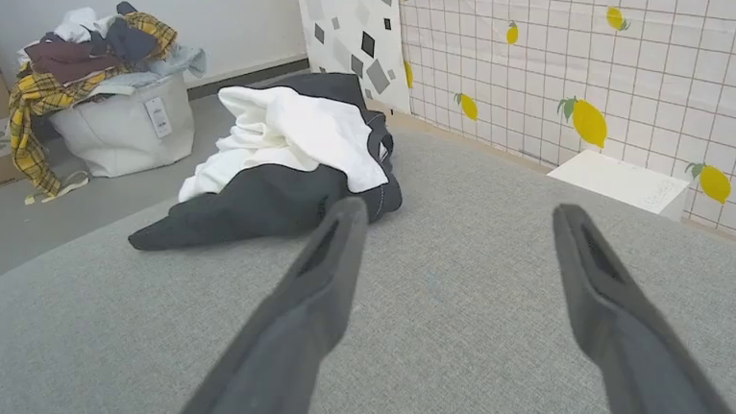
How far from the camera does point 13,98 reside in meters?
1.297

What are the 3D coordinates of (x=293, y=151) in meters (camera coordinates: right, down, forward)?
(-0.061, -0.048, 0.413)

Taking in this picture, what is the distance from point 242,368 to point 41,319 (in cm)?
38.9

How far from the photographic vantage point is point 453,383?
0.267 metres

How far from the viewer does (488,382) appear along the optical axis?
0.264m

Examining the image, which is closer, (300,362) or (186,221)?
(300,362)

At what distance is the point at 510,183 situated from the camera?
18.04 inches

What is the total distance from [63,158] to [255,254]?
5.062 feet

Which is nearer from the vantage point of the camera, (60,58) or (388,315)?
(388,315)

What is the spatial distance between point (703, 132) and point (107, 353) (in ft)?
2.877

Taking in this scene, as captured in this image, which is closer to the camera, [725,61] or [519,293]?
[519,293]

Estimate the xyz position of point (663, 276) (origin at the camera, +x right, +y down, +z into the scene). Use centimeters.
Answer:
(20.8, 5.0, 31.1)

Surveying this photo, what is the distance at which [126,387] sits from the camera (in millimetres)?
317

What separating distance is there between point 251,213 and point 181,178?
3.635ft

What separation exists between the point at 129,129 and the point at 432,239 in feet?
4.113

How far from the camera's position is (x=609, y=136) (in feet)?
2.920

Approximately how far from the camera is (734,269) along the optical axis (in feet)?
1.012

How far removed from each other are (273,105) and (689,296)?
14.04 inches

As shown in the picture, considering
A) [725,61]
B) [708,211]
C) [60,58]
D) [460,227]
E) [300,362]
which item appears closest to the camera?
[300,362]

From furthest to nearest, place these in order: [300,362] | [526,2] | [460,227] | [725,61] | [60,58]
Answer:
1. [60,58]
2. [526,2]
3. [725,61]
4. [460,227]
5. [300,362]

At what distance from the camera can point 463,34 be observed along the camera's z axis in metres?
1.091

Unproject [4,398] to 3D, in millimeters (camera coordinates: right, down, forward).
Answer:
(-227, 120, 335)

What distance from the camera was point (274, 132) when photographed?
1.484ft
